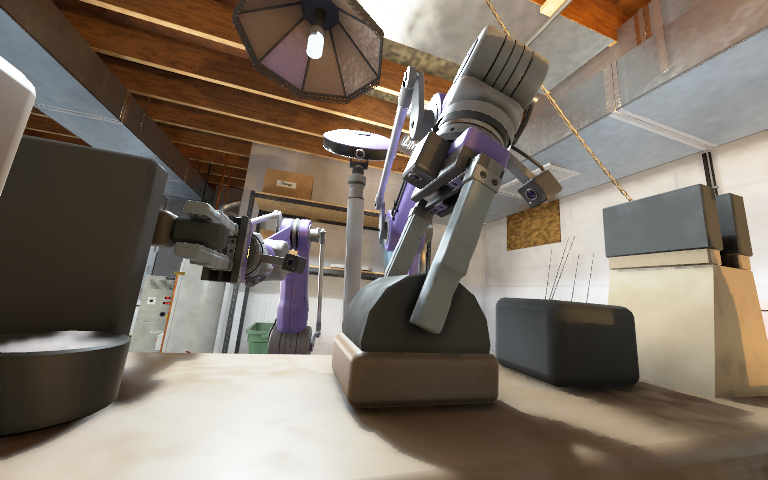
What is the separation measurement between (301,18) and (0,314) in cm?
118.9

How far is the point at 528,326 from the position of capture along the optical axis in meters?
0.250

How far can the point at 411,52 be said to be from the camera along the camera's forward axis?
190.3cm

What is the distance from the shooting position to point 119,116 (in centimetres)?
195.3

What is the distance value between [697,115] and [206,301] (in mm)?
4065

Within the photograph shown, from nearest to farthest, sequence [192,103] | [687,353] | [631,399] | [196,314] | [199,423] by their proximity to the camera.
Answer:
[199,423], [631,399], [687,353], [192,103], [196,314]

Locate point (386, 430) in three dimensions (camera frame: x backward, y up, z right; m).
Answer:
(-0.131, -0.090, 0.001)

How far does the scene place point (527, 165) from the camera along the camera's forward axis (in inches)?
78.55

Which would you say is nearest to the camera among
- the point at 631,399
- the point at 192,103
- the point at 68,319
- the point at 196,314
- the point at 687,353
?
the point at 68,319

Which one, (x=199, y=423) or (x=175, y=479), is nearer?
(x=175, y=479)

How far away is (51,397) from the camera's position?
0.363 feet

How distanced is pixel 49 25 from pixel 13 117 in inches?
87.94

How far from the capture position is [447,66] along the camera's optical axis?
1.994m

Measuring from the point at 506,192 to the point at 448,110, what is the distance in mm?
2469

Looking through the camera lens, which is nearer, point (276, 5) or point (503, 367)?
point (503, 367)

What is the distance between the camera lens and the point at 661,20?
1.241m

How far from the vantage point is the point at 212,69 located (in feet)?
6.551

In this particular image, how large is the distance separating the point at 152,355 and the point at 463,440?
242mm

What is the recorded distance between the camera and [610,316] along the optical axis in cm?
24.3

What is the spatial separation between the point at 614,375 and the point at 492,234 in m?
3.834

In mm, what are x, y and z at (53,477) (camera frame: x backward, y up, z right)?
(-85, -73, -102)

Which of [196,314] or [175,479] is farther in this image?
[196,314]

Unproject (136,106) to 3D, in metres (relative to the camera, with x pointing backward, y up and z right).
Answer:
(-2.117, 1.022, -1.894)
